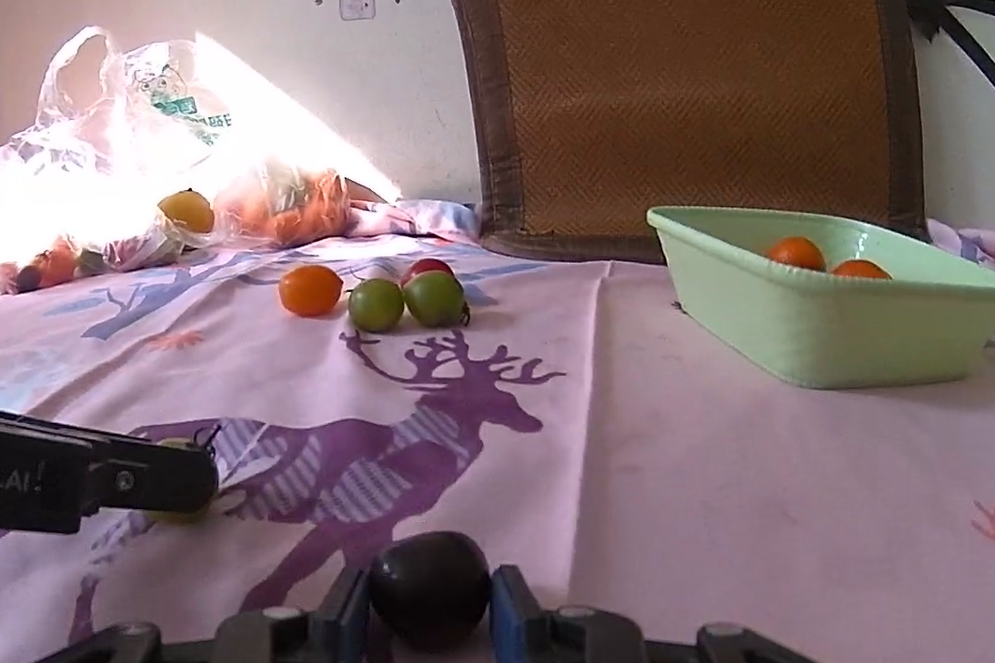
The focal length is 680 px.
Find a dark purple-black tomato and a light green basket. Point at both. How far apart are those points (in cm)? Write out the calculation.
Dark purple-black tomato: pixel (428, 581), depth ~ 13.8 cm
Light green basket: pixel (923, 323), depth ~ 23.2 cm
Difference in the image plane ~ 22.6 cm
Depth difference = 23.2 - 13.8 = 9.4 cm
Distance = sqrt(difference in the image plane**2 + depth difference**2) = sqrt(22.6**2 + 9.4**2) = 24.5 cm
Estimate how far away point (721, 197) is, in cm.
49.7
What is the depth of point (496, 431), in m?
0.243
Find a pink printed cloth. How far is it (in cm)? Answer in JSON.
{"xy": [953, 545], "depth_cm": 16.6}
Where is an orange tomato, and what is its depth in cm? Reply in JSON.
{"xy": [306, 290], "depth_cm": 36.1}
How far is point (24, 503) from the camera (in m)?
0.106
